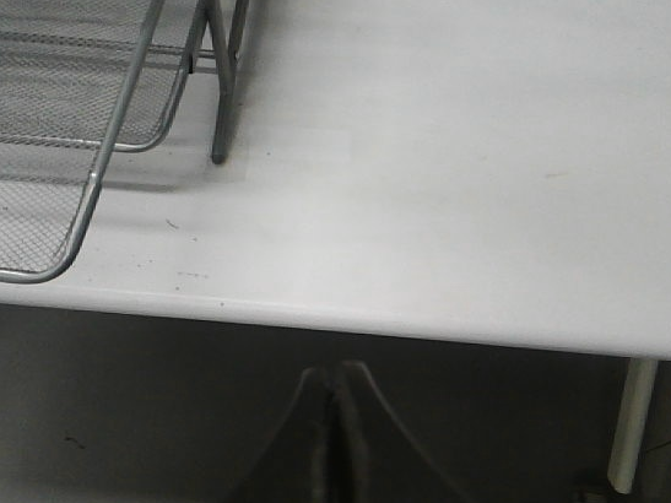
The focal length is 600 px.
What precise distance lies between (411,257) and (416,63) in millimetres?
177

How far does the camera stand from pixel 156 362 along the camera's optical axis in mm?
1025

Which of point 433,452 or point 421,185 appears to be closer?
point 421,185

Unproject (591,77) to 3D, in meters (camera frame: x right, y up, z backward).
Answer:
(0.202, 0.137, -0.483)

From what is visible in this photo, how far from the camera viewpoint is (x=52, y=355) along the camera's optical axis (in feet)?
3.743

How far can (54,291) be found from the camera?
39.7 centimetres

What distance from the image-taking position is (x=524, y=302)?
1.291 feet

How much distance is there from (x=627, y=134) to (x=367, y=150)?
0.195 m

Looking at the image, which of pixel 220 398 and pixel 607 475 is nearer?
pixel 607 475

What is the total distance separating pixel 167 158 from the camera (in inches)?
17.53

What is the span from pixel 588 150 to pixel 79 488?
1.007 metres

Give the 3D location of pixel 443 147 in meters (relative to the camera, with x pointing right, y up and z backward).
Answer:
(0.080, 0.077, -0.451)

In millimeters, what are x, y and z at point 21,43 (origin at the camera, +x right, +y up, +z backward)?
(-252, 167, -486)

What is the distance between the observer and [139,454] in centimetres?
107.5

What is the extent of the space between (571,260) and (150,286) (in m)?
0.280

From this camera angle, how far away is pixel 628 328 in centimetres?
38.6

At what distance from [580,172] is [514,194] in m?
0.053

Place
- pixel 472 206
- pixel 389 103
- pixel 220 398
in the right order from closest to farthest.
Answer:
pixel 472 206 → pixel 389 103 → pixel 220 398

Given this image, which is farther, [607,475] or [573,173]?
[607,475]

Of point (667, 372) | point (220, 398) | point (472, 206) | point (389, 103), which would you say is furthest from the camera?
point (220, 398)

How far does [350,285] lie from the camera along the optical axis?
39.9cm

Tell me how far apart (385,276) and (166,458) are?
825mm

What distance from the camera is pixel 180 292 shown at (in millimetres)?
396
